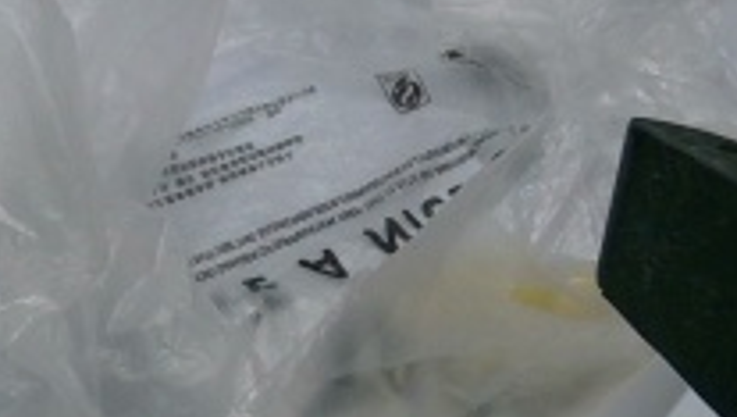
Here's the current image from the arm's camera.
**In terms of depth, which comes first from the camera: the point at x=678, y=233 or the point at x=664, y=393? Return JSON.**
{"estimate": "point at x=678, y=233"}

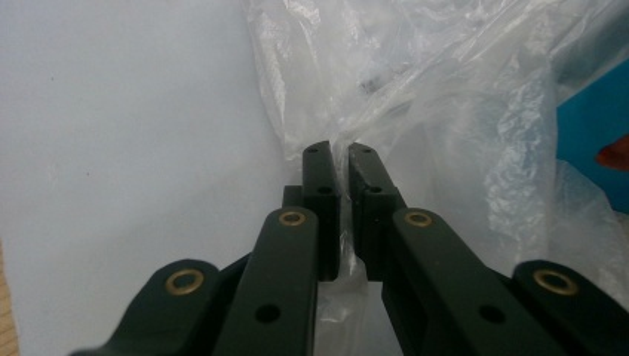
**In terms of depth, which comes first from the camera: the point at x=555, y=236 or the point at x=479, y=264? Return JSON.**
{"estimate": "point at x=479, y=264"}

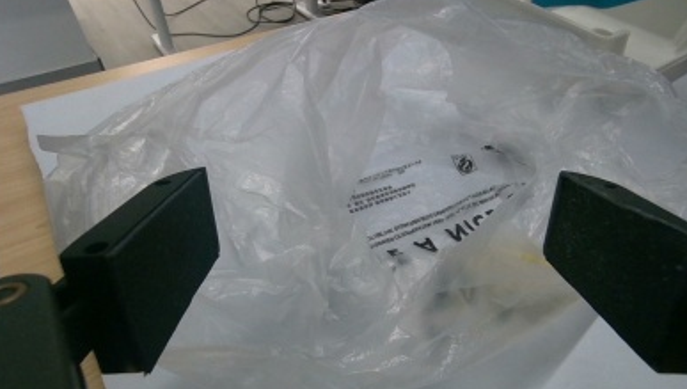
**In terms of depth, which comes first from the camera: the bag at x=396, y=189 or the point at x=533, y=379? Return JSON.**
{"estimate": "point at x=533, y=379"}

